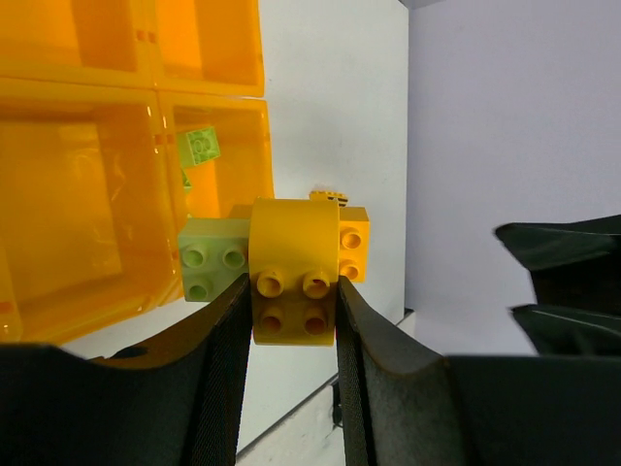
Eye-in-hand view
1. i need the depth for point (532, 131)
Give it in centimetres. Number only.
74.6
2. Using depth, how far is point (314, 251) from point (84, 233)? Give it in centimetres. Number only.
26.0
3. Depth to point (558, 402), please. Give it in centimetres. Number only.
3.1
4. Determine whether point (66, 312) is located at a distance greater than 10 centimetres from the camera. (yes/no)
yes
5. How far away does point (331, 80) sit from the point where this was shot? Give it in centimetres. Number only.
58.8
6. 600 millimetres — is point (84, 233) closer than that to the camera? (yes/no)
yes
